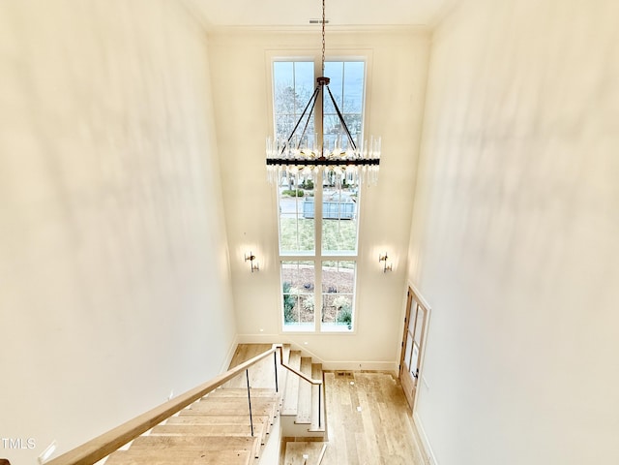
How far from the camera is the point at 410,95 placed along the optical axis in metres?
4.64

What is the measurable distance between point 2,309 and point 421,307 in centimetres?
483

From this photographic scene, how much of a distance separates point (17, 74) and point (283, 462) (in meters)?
5.39

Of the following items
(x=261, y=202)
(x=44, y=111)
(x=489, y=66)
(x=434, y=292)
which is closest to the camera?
(x=44, y=111)

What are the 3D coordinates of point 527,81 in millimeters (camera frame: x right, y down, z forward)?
(1840, -1269, 2398)

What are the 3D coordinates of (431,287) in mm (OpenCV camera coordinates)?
(1861, 831, 4324)

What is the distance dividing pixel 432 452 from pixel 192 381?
351cm

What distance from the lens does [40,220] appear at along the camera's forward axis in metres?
1.70

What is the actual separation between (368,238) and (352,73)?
287 cm

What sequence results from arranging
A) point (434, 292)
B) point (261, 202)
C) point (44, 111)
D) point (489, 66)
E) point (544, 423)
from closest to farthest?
point (44, 111)
point (544, 423)
point (489, 66)
point (434, 292)
point (261, 202)

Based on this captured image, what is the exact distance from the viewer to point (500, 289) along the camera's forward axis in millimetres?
2684

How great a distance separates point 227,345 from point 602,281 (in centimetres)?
530

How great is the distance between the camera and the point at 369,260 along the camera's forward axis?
5.52 meters

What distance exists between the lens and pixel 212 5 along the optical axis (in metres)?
3.74

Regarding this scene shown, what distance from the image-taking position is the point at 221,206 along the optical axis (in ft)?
16.9

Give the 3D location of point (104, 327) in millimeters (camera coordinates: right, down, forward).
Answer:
(-1573, 733, 2186)

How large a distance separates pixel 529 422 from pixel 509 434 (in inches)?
13.1

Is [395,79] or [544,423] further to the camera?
[395,79]

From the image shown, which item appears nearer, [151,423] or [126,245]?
[151,423]

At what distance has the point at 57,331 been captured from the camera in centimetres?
180

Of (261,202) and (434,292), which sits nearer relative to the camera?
(434,292)

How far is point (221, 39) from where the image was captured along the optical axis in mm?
4449

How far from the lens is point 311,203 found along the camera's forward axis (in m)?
5.37
